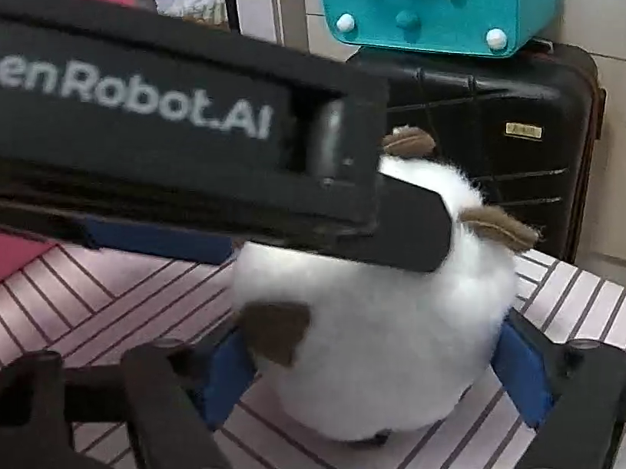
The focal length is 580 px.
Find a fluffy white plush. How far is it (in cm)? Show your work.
Position in the image: (389, 351)
Endpoints: (270, 378), (488, 240)
Size in the image = √((488 - 270)² + (378 - 240)²) = 258 px
Actual size ≈ 6.3 cm
Distance = focal length · actual size / size in the image = 580 · 6.3 / 258 = 14.2 cm
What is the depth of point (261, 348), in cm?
13.1
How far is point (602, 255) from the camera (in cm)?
100.6
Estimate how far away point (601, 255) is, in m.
1.008
